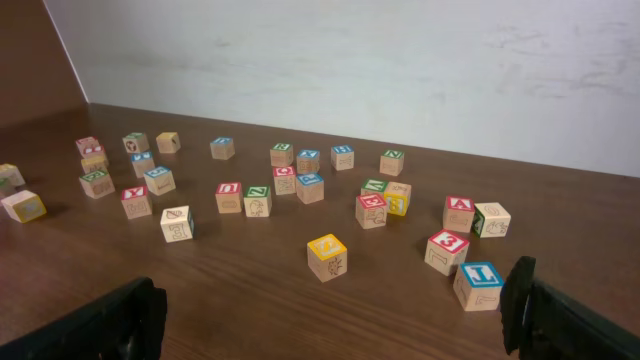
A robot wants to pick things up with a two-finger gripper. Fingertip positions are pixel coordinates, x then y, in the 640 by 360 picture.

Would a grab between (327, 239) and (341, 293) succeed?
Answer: Yes

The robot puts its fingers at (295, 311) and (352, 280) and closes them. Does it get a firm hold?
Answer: No

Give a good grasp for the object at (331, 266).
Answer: [[295, 277], [355, 251]]

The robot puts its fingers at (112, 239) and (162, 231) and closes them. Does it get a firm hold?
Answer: No

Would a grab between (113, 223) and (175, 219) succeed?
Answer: No

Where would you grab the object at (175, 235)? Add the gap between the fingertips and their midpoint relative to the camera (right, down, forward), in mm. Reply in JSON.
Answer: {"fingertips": [[157, 234], [202, 226]], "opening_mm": 53, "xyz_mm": [-167, 63, 396]}

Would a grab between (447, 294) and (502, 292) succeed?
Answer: Yes

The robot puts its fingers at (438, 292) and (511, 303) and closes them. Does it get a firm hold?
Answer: Yes

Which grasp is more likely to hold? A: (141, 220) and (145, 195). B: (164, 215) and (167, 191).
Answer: A

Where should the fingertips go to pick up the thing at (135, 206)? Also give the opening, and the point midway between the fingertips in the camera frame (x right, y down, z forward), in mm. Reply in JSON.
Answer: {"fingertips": [[110, 214], [167, 200]], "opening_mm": 72, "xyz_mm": [-243, 39, 442]}

